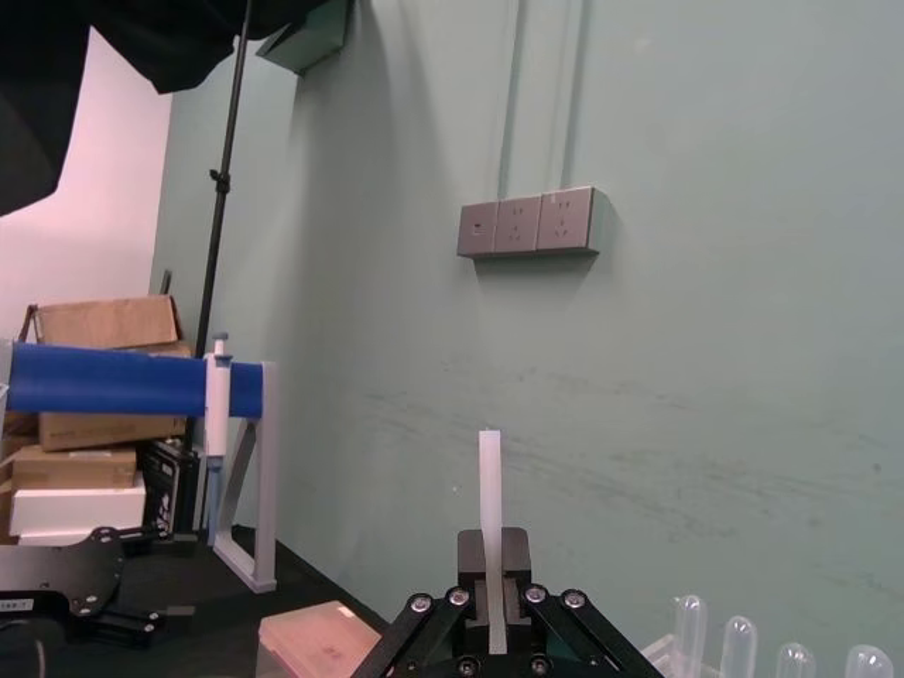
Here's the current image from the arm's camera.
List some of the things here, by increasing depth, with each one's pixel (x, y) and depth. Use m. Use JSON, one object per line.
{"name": "clear plastic tube", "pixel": [691, 616], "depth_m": 0.263}
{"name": "cardboard box", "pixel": [324, 640], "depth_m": 0.486}
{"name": "blue and white stand", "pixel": [33, 377], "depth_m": 0.540}
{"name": "gray wall socket", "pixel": [571, 221], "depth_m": 0.779}
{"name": "gray wall socket", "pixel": [517, 226], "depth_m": 0.855}
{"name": "gray wall socket", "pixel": [478, 222], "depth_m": 0.922}
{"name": "black umbrella", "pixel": [174, 44], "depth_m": 1.162}
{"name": "white box", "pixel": [34, 510], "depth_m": 1.477}
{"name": "white box", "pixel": [65, 538], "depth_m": 1.491}
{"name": "cardboard box", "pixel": [33, 466], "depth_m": 1.527}
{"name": "cardboard box", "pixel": [150, 324], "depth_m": 1.713}

